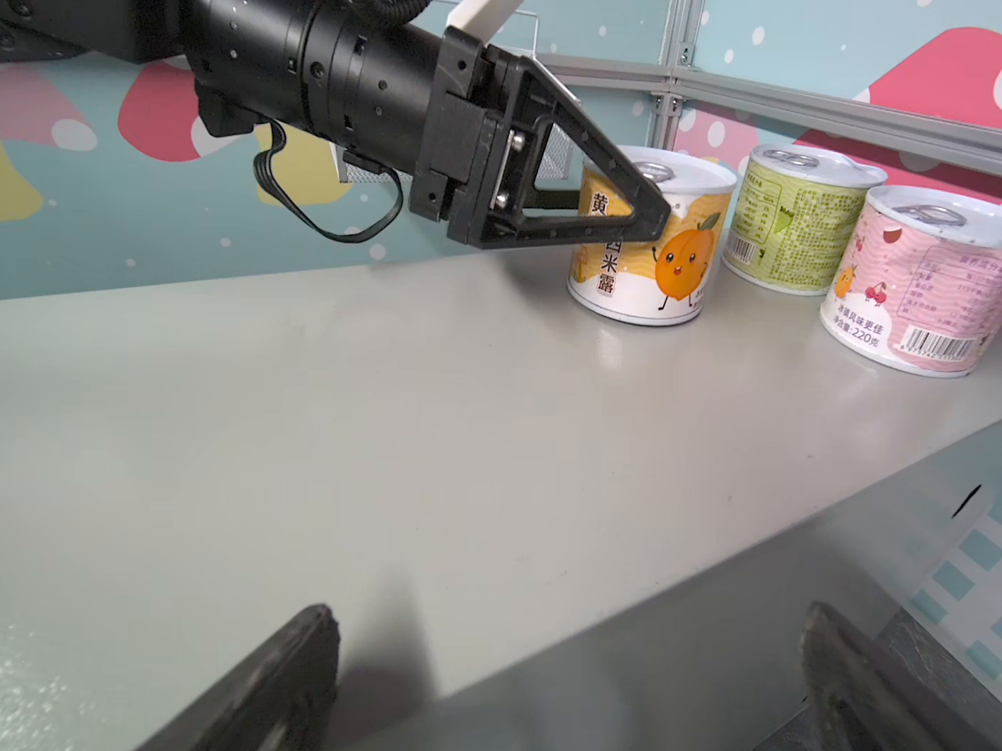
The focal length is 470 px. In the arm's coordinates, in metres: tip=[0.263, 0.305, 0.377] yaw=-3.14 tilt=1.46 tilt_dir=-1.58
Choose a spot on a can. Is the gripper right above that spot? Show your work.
Can: pixel (942, 259)
Where the gripper would land: (551, 687)
Error right in the image ≈ 0.158 m
Error up in the image ≈ 0.139 m
Image right, in the arm's axes = (cos(yaw), sin(yaw)) = (cos(-3.14), sin(-3.14)) = (-1.000, -0.002)
Image up, in the arm's axes = (-sin(yaw), cos(yaw)) = (0.002, -1.000)
Move = error right × image right + error up × image up = 0.158 × (-1.000, -0.002) + 0.139 × (0.002, -1.000) = (-0.158, -0.139) m
Target = tip + move = (0.263, 0.305) + (-0.158, -0.139) = (0.105, 0.166) m
Length of the move = √((-0.158)² + (-0.139)²) = 0.210 m
Lined up (within 0.02 m)? 0.210 ≥ 0.02, so no
